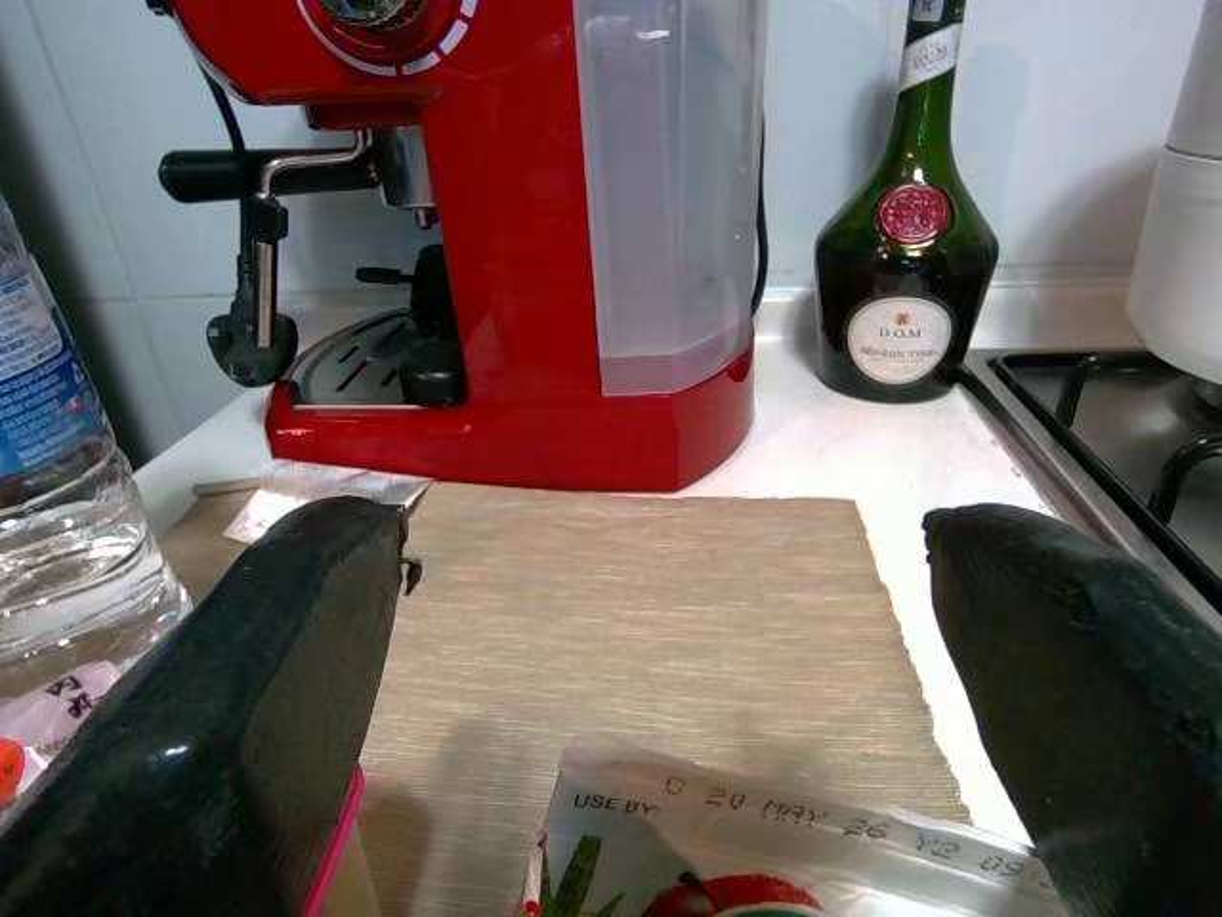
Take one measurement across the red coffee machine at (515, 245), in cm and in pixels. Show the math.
True size ≈ 24.3 cm
Edges: (243, 245), (755, 245)
Size in pixels = 755 − 243 = 512 px
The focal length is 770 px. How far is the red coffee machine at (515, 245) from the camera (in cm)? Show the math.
Depth = focal length × true size / size in pixels = 770 × 24.3 / 512 = 36.5 cm
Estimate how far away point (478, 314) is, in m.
0.351
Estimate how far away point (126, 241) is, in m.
0.578
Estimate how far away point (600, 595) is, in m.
0.299
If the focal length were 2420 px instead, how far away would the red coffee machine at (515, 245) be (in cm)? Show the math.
Depth = focal length × true size / size in pixels = 2420 × 24.3 / 512 = 114.9 cm
